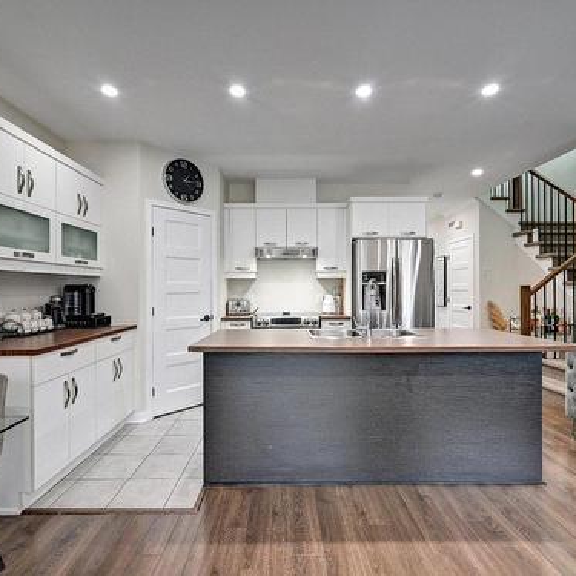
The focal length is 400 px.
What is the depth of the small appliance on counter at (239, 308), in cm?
495.7
